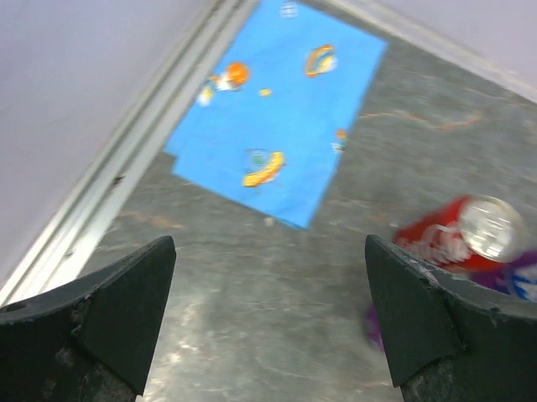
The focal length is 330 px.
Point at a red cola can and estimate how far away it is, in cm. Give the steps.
Position in the image: (476, 234)
Edge pixels: (445, 206), (480, 271)
Size in pixels = sqrt((480 - 445)^2 + (271 - 206)^2) = 74 px
Actual size ≈ 6.1 cm
Depth = focal length * actual size / size in pixels = 330 * 6.1 / 74 = 27.2 cm
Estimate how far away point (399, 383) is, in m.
0.11
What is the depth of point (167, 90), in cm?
38.8
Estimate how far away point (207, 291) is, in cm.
33.0
